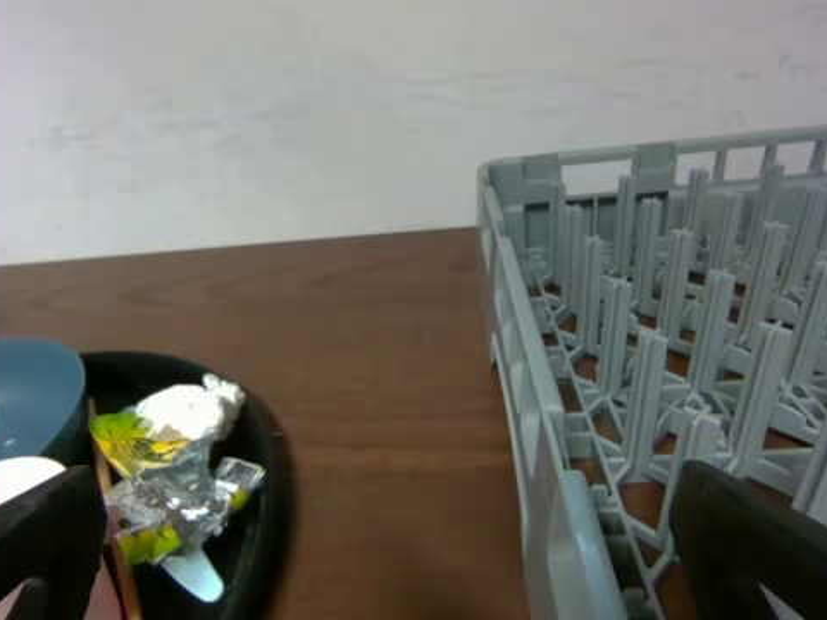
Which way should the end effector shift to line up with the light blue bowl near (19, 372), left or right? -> Left.
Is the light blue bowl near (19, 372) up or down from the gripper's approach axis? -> Down.
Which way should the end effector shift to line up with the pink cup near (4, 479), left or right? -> Left.
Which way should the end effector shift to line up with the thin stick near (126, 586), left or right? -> Left.
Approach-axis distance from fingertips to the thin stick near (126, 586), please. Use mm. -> 91 mm.
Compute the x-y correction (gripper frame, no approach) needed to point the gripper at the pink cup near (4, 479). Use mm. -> 157 mm to the left, 87 mm down.
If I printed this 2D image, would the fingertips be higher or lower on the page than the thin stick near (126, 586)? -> Higher.
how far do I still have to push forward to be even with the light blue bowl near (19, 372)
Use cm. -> 27.3 cm.
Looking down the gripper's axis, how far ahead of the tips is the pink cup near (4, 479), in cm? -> 10.4 cm.
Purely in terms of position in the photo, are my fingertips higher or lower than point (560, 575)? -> Higher.
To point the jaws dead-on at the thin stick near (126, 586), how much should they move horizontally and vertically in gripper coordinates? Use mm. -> 110 mm to the left, 133 mm down.
